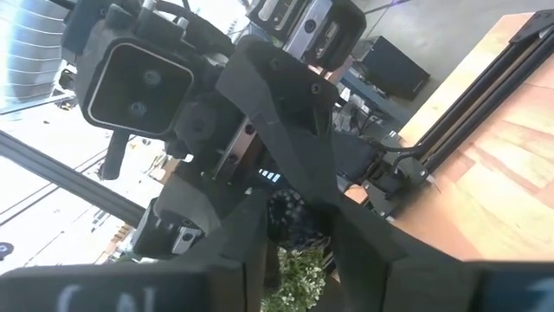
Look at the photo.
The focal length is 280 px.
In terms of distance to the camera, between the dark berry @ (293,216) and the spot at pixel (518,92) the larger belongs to the spot at pixel (518,92).
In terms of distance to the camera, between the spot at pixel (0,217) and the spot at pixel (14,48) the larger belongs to the spot at pixel (0,217).
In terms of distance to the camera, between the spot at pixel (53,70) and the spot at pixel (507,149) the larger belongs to the spot at pixel (53,70).
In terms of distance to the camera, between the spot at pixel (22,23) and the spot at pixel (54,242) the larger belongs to the spot at pixel (54,242).
